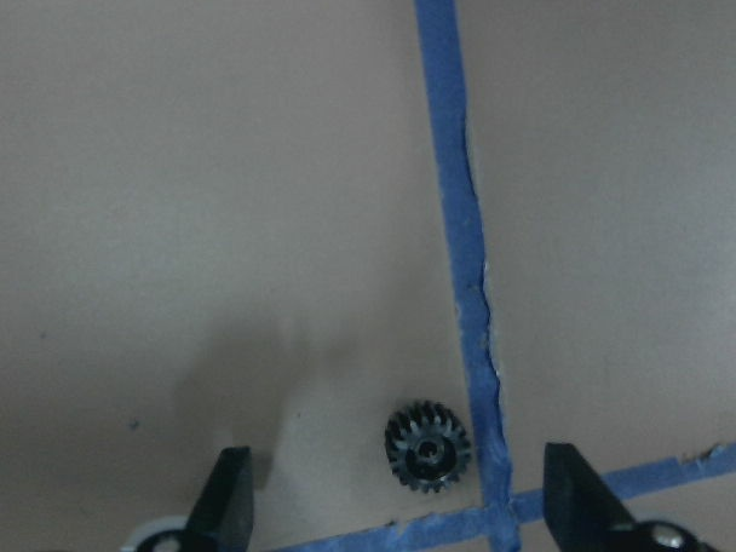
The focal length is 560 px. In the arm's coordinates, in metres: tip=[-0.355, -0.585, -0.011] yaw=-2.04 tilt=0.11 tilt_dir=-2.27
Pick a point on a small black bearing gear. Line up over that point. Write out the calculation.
Small black bearing gear: at (429, 447)
Spot straight below the gripper: (395, 465)
Gap right in the image ≈ 0.008 m
Gap up in the image ≈ 0.009 m
Image right, in the arm's axes = (cos(yaw), sin(yaw)) = (cos(-2.04), sin(-2.04)) = (-0.452, -0.892)
Image up, in the arm's axes = (-sin(yaw), cos(yaw)) = (0.892, -0.452)
Move = gap right × image right + gap up × image up = 0.008 × (-0.452, -0.892) + 0.009 × (0.892, -0.452) = (0.004, -0.011) m
New position = tip + move = (-0.355, -0.585) + (0.004, -0.011) = (-0.351, -0.596) m
Distance to move = √(0.004² + (-0.011)²) = 0.012 m
Lined up before the move (within 0.02 m)? 0.012 < 0.02, so yes
